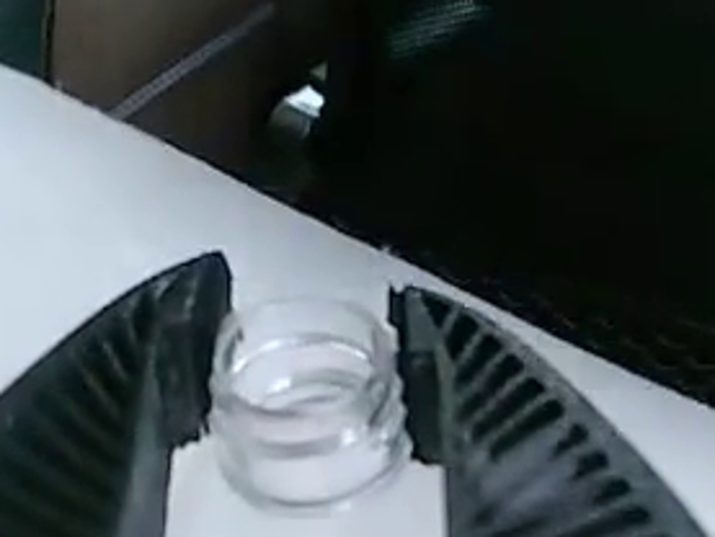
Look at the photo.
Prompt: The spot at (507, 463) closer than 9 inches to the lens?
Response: Yes.

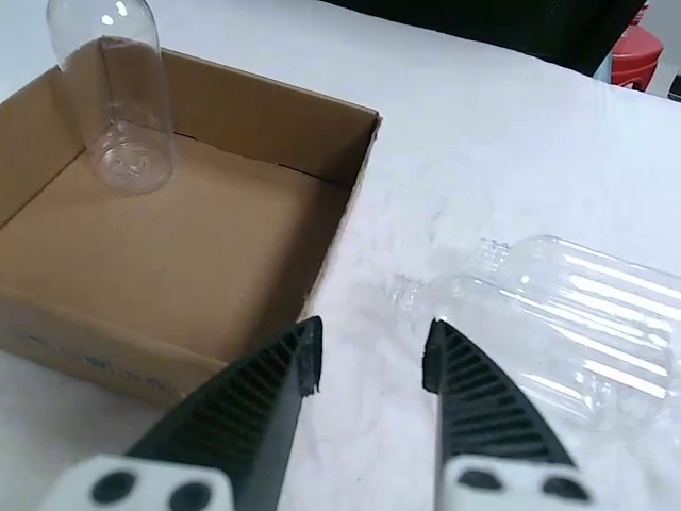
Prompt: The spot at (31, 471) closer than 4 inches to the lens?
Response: No.

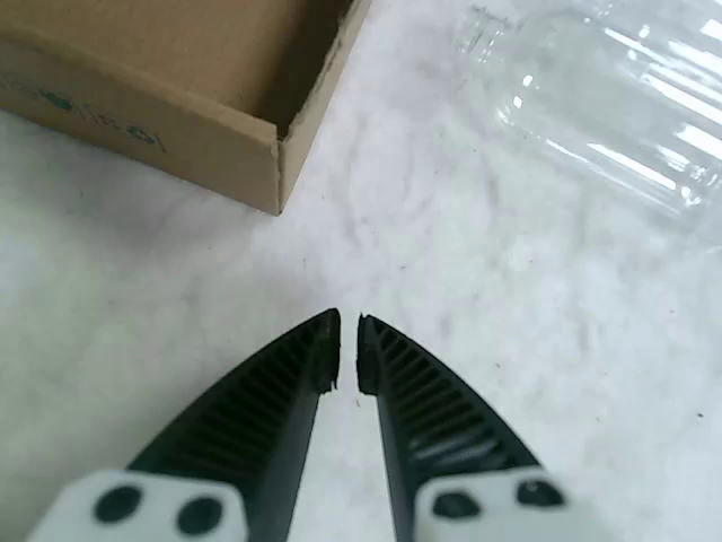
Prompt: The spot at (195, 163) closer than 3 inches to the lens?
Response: No.

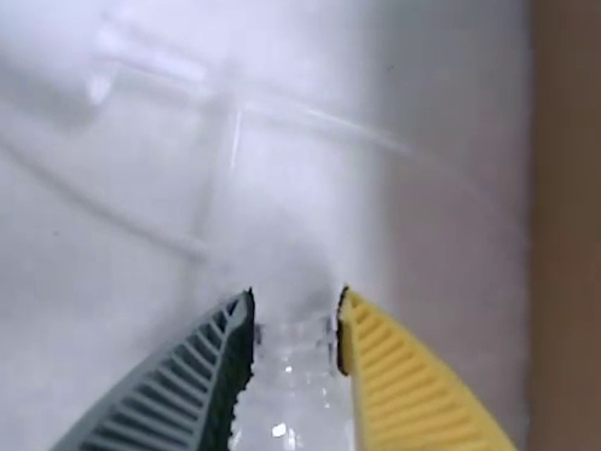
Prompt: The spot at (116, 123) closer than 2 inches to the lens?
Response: No.

